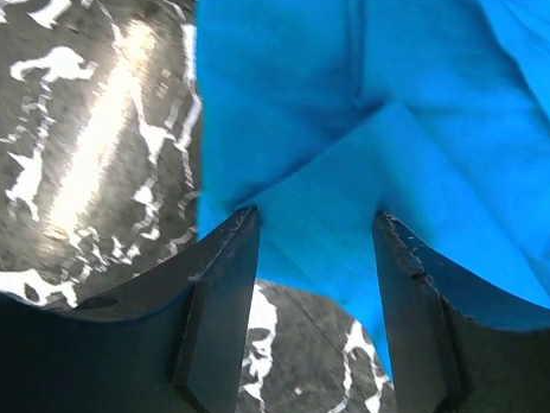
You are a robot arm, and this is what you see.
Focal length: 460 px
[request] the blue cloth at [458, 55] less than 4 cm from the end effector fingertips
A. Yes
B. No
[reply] B
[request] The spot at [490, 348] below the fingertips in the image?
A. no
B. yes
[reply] B
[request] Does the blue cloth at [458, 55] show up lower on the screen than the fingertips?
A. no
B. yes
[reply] A
